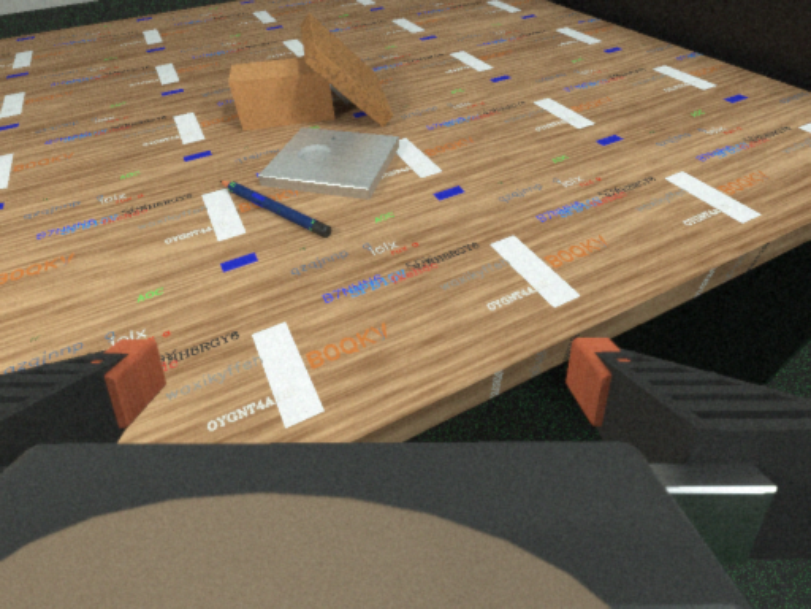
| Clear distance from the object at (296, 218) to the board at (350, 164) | 1.4 cm |
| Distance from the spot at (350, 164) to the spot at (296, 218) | 7.9 cm |
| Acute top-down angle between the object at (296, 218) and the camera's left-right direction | 37° |
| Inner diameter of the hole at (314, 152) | 2.9 cm |
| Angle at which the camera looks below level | 47° |
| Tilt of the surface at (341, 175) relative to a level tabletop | 0° |
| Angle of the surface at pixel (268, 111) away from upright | 0° |
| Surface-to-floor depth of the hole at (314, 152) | 0.5 cm |
